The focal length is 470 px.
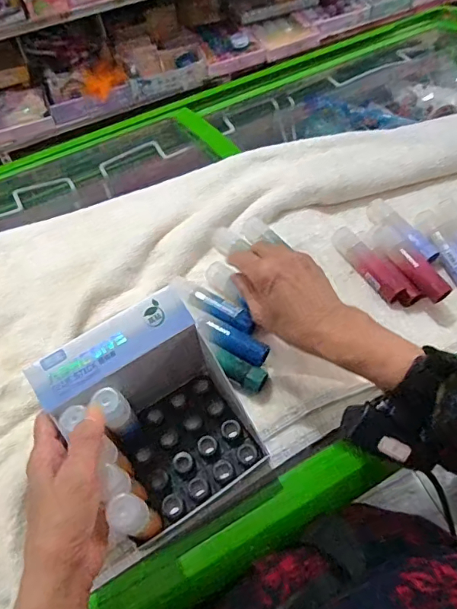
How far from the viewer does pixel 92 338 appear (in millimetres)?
353

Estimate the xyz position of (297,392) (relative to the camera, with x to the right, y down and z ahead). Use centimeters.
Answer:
(6.3, 8.0, 43.3)

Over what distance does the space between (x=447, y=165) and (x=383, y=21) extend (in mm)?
1773

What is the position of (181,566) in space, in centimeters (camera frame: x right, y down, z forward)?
(-3.8, 21.1, 38.2)

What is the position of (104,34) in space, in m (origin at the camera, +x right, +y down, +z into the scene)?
(-0.436, -0.950, 1.670)

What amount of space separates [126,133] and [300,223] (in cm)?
36.1

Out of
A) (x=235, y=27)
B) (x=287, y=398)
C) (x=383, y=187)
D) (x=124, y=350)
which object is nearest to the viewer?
(x=124, y=350)

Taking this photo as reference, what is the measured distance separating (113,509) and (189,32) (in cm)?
188.9

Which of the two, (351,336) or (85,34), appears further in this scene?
(85,34)

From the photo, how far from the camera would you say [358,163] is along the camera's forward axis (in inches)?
22.43

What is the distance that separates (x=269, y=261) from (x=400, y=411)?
14.9 centimetres

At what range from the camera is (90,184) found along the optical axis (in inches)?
29.40

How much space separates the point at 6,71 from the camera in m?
1.624

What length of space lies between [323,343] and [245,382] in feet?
0.322

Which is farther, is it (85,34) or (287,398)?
(85,34)

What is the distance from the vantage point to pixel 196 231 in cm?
52.4

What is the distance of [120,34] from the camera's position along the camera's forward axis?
1.674 m

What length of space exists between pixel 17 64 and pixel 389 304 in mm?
1653

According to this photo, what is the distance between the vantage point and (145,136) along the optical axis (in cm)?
75.1

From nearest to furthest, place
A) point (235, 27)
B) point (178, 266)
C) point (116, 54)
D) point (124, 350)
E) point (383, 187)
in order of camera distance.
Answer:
point (124, 350) < point (178, 266) < point (383, 187) < point (116, 54) < point (235, 27)

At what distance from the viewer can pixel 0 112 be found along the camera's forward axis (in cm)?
164.5

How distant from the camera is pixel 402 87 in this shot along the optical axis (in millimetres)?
918

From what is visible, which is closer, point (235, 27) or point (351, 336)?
point (351, 336)
